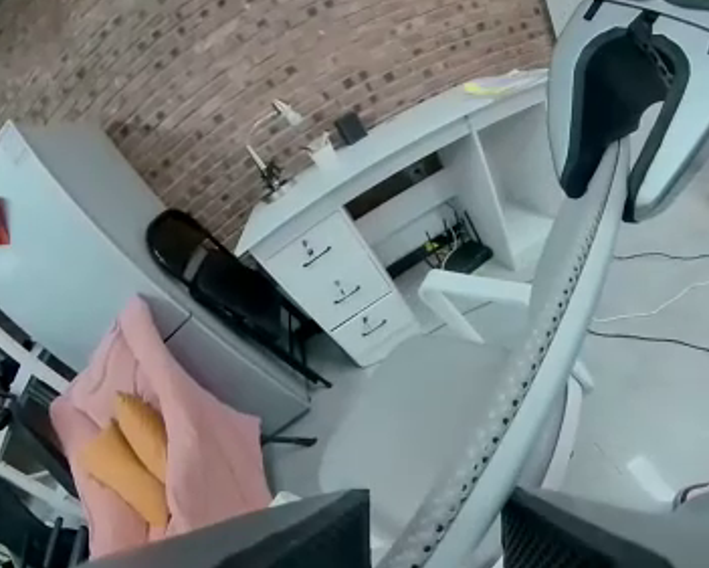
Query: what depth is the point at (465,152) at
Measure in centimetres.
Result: 108.2cm.
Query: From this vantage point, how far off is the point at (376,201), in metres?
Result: 1.533m.
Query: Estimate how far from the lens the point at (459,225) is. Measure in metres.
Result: 1.606m.
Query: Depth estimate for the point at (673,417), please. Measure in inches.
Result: 19.5in.
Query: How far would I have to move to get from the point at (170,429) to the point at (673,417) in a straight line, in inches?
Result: 54.3in.
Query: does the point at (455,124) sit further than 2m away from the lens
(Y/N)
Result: N.
